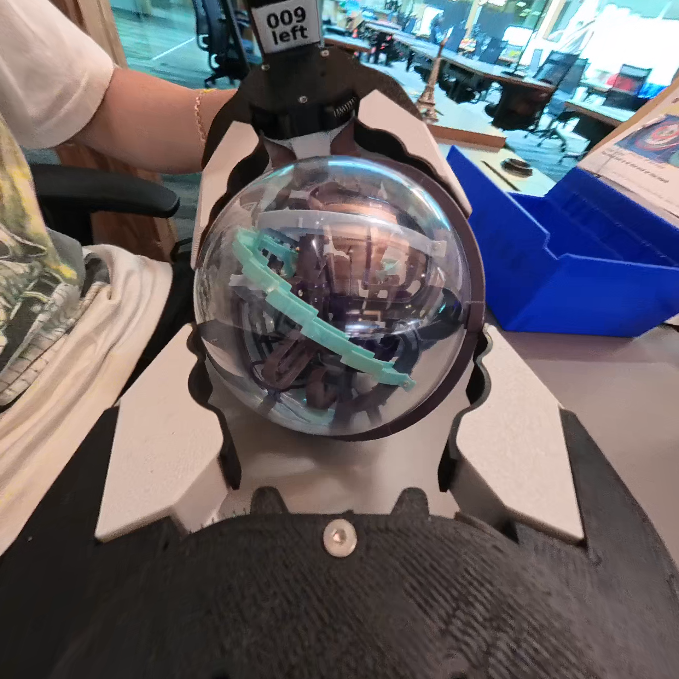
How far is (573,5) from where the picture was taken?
4.067 m

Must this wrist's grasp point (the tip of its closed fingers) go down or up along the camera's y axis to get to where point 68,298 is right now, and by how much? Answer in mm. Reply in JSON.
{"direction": "up", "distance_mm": 24}

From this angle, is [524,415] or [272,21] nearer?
[524,415]

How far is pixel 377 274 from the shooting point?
0.113 metres

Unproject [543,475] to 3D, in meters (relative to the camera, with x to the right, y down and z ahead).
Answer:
(0.045, 0.030, 0.063)

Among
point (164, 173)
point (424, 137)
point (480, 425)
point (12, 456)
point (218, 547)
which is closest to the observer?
point (218, 547)

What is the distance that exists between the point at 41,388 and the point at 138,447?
0.261m

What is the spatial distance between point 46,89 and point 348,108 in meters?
0.321

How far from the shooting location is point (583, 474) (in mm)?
64

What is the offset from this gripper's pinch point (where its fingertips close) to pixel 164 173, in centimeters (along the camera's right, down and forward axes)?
(-22.2, -19.7, 20.9)

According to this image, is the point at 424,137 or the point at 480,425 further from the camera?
the point at 424,137

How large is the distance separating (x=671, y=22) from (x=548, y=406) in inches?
251.93

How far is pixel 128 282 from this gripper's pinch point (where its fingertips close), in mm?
308

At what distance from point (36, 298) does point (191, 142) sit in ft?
0.716

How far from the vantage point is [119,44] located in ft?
2.259

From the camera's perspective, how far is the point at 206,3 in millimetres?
2553

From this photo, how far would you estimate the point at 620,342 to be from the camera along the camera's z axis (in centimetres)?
33.9

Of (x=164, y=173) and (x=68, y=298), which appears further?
(x=164, y=173)

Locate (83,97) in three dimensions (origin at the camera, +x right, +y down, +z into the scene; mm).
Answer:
(-271, -256, 301)

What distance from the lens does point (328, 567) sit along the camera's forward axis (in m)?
0.046

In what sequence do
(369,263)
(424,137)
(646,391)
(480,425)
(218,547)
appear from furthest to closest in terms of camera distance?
(646,391), (424,137), (369,263), (480,425), (218,547)

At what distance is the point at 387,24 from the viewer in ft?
14.527

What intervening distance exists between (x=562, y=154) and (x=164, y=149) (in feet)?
18.608

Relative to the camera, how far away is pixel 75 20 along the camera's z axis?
22.67 inches

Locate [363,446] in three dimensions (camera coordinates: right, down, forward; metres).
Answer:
(0.017, 0.077, 0.206)

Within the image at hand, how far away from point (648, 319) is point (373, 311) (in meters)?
0.386

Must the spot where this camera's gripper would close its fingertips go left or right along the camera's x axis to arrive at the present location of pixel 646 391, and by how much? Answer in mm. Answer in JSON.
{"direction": "right", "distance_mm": 314}
